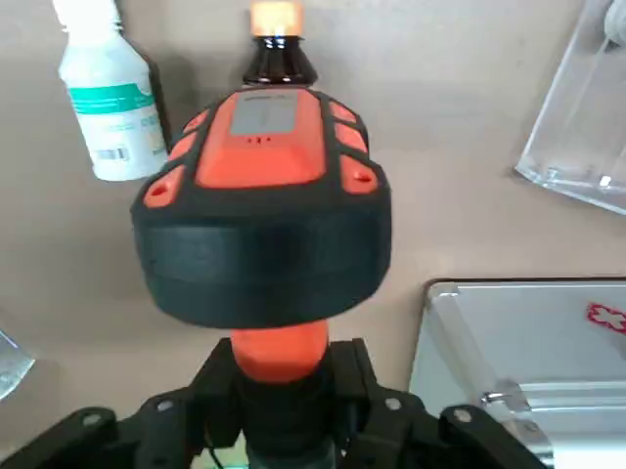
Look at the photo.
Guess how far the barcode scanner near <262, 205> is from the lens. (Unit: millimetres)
Roughly 75 millimetres.

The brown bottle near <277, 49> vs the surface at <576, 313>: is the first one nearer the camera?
Yes.

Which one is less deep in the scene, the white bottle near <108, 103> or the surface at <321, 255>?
The surface at <321, 255>.

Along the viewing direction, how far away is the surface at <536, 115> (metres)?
Roughly 0.257 metres.

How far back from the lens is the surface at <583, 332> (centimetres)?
Roughly 27.2 centimetres.

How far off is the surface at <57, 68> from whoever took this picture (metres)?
Roughly 0.232 metres.

